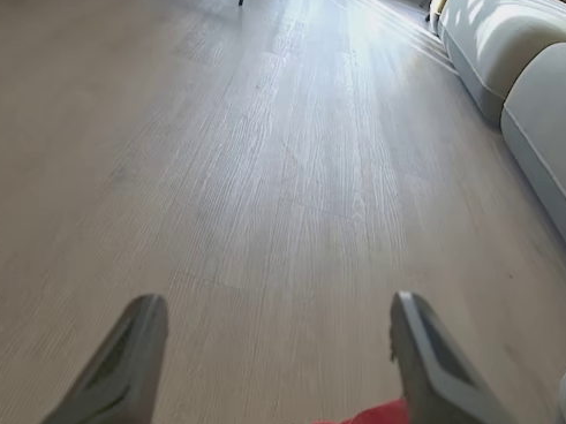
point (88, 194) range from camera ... 1.0 m
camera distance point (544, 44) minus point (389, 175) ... 0.4 m
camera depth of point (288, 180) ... 1.2 m
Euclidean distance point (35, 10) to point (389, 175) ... 1.1 m
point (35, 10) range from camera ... 1.6 m
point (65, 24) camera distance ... 1.6 m
